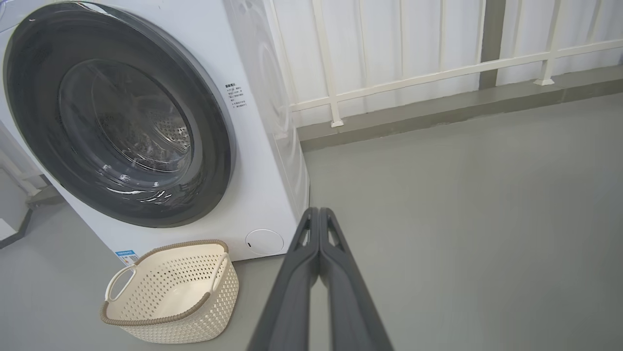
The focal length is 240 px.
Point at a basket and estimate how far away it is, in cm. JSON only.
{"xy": [172, 306], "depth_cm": 64.1}
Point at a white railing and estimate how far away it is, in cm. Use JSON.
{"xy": [552, 52], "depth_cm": 106.1}
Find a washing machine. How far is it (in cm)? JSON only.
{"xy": [143, 105], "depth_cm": 49.7}
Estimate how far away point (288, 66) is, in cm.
113.8
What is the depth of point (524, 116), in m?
1.070
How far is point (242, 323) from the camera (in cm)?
54.7
